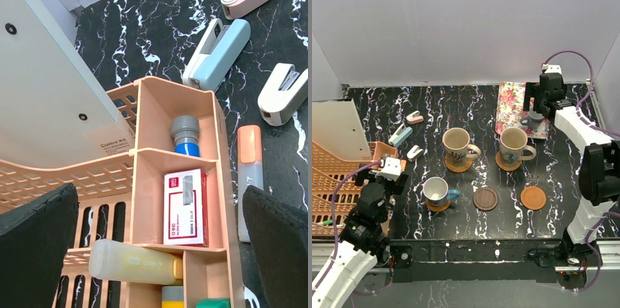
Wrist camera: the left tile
Counting only the direction the gripper points, the orange desk organiser at (179, 128) is ahead of the jaw tips by 0.14 meters.
Relative to the gripper, the orange desk organiser at (179, 128) is on the right.
